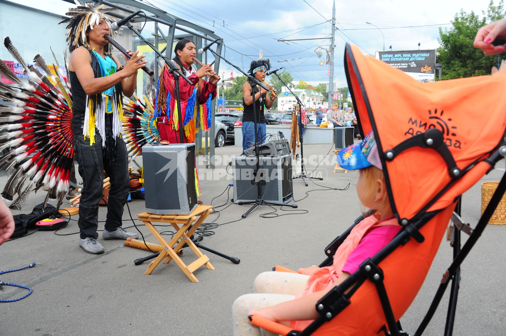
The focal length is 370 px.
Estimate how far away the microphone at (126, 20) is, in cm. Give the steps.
Opposite edges: (111, 29), (140, 10)
Real size parallel to the image plane ≈ 27.5 cm
Size in pixels = √((140 - 111)² + (29 - 10)²) = 35 px
Depth = focal length · real size / size in pixels = 370 · 27.5 / 35 = 290.7 cm
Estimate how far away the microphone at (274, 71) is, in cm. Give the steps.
Opposite edges: (265, 74), (284, 67)
Real size parallel to the image plane ≈ 27.5 cm
Size in pixels = √((284 - 265)² + (74 - 67)²) = 20 px
Depth = focal length · real size / size in pixels = 370 · 27.5 / 20 = 508.8 cm
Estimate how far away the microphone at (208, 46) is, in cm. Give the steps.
Opposite edges: (198, 53), (220, 40)
Real size parallel to the image plane ≈ 24.2 cm
Size in pixels = √((220 - 198)² + (53 - 40)²) = 26 px
Depth = focal length · real size / size in pixels = 370 · 24.2 / 26 = 344.4 cm
